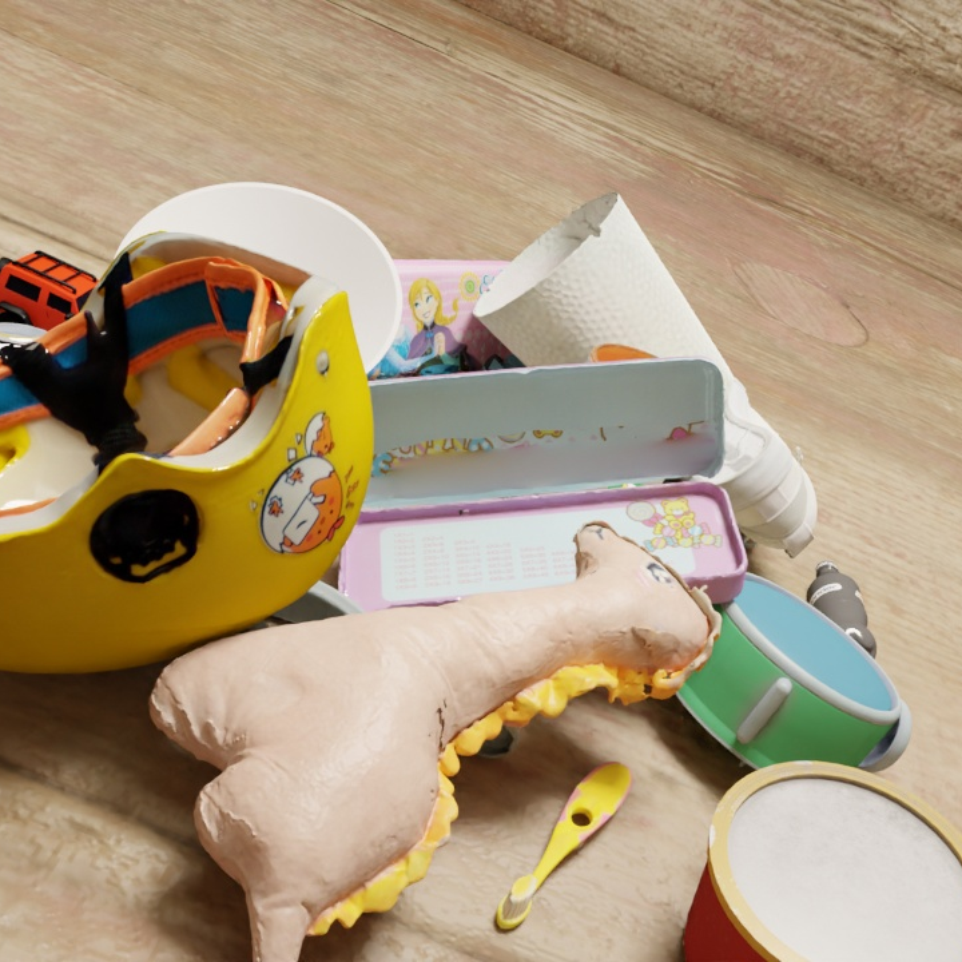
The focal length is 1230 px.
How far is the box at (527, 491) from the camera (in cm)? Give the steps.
Endpoints: (340, 555), (743, 545)
Real span ≈ 21.4 cm
Span in pixels = √((743 − 340)² + (555 − 545)²) = 403 px
Distance = focal length × real span / span in pixels = 1230 × 21.4 / 403 = 65.3 cm
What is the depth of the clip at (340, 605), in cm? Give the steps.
Endpoints: (289, 605), (517, 738)
Real span ≈ 12.5 cm
Span in pixels = √((517 − 289)² + (738 − 605)²) = 264 px
Distance = focal length × real span / span in pixels = 1230 × 12.5 / 264 = 58.2 cm
